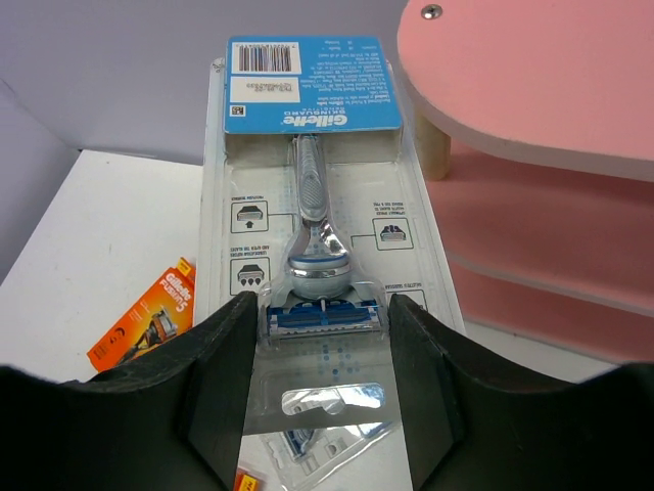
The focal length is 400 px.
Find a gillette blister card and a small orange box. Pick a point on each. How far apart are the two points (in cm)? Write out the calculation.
Gillette blister card: pixel (291, 84), depth ~ 18.8 cm
Small orange box: pixel (161, 314), depth ~ 58.7 cm
Offset in the image plane ~ 28.5 cm
Depth offset = 58.7 - 18.8 = 39.9 cm
Total distance = sqrt(offset in the image plane**2 + depth offset**2) = sqrt(28.5**2 + 39.9**2) = 49.0 cm
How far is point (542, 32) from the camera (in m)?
0.216
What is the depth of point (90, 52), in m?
0.534
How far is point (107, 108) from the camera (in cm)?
66.1
